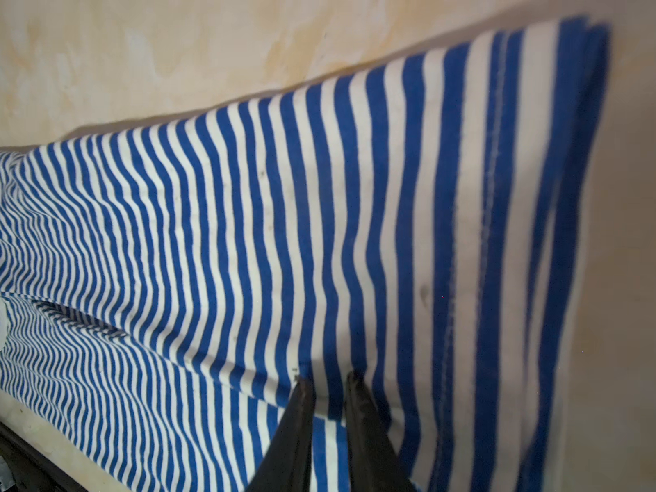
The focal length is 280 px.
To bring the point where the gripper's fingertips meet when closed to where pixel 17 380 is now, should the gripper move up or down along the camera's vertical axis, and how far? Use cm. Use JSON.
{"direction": "down", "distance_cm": 6.8}

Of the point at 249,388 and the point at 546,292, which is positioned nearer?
the point at 546,292

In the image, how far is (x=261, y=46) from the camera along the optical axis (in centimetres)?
8.9

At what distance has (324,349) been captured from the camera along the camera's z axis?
97 mm

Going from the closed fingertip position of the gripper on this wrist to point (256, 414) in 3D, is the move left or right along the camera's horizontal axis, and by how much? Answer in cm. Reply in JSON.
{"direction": "left", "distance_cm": 2.9}

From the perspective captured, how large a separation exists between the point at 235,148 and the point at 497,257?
0.087 metres

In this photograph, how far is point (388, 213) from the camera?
0.078 m

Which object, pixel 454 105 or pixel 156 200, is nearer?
pixel 454 105

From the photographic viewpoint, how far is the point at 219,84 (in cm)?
9.9

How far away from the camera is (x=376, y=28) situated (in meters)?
0.073

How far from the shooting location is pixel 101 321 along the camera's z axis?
0.165 meters

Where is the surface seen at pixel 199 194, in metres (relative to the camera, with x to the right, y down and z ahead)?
(-0.051, -0.019, 0.108)

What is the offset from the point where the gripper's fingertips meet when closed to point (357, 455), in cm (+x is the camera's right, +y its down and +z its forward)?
(0.8, 0.0, -2.8)

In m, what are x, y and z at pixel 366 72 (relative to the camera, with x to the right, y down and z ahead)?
(0.010, -0.043, 0.072)

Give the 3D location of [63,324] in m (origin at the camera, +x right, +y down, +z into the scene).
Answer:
(-0.170, 0.047, 0.180)

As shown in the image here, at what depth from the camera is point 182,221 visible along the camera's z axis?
115mm

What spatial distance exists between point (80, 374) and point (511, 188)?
268 mm

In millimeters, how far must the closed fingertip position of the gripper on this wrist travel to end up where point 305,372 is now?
11

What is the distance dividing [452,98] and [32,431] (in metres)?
0.449

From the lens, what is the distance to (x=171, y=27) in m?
0.104

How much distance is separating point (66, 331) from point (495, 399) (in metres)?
0.243

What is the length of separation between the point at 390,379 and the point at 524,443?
0.037 meters

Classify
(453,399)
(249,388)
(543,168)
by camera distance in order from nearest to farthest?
(543,168) → (453,399) → (249,388)

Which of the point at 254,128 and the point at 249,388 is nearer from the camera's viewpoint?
the point at 254,128

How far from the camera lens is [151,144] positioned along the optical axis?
0.108 metres

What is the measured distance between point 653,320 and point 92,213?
8.23 inches

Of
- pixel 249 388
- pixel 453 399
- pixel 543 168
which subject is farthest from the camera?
pixel 249 388
